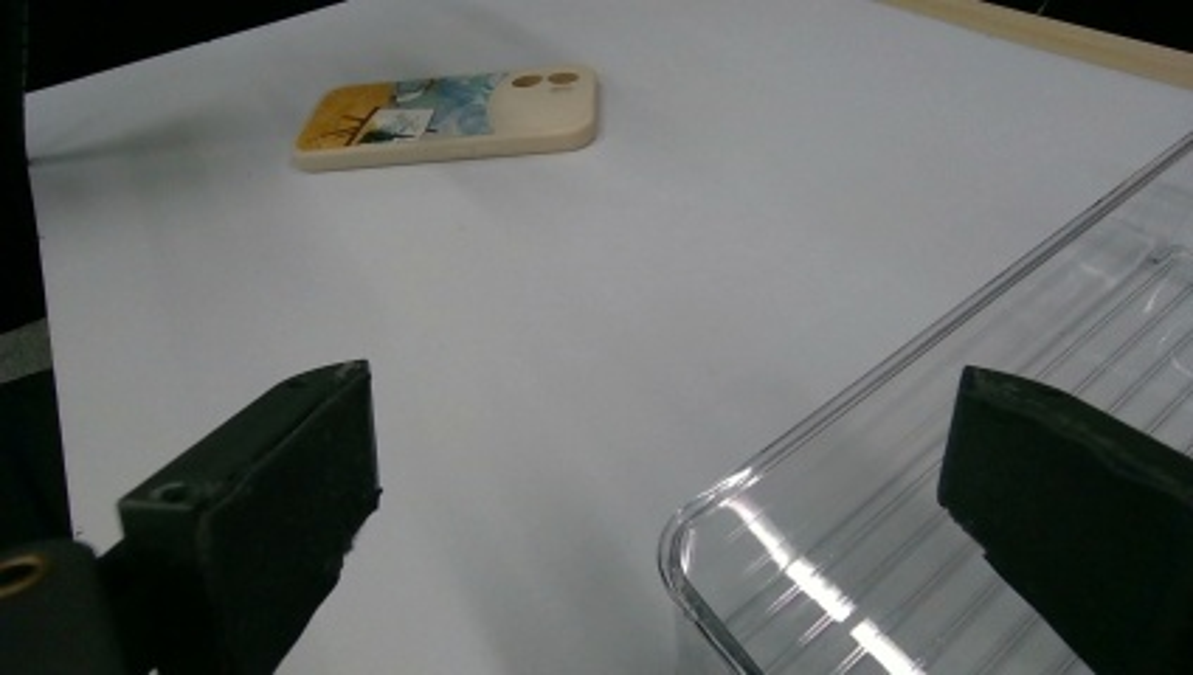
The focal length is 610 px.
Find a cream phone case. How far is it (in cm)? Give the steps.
Location: (490, 113)
Edges: (302, 131), (594, 105)
Size in the image = √((594 − 302)² + (131 − 105)²) = 293 px
Real size ≈ 16.6 cm
Distance from the camera = focal length × real size ÷ size in the image = 610 × 16.6 ÷ 293 = 34.6 cm
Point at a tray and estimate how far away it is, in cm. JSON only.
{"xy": [831, 580], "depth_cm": 16.5}
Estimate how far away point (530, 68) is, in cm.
36.2
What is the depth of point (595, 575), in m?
0.174
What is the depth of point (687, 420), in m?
0.204
